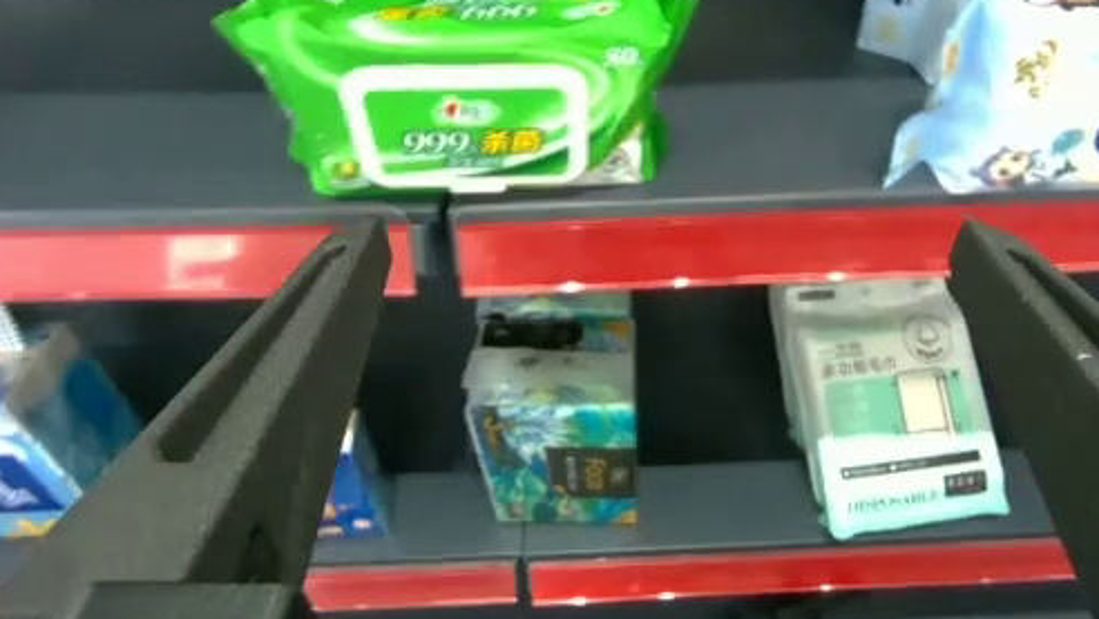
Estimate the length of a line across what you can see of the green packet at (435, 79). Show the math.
Physical size: about 18.9 cm
Edges: (267, 82), (660, 76)
Size in pixels = sqrt((660 - 267)^2 + (82 - 76)^2) = 393 px
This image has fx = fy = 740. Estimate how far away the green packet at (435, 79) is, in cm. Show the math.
Depth = focal length * physical size / size in pixels = 740 * 18.9 / 393 = 35.6 cm
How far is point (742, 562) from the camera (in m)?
0.657
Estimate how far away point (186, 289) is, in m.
0.396
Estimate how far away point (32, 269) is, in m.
0.387
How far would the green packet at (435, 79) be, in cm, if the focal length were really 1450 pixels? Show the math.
Depth = focal length * physical size / size in pixels = 1450 * 18.9 / 393 = 69.7 cm
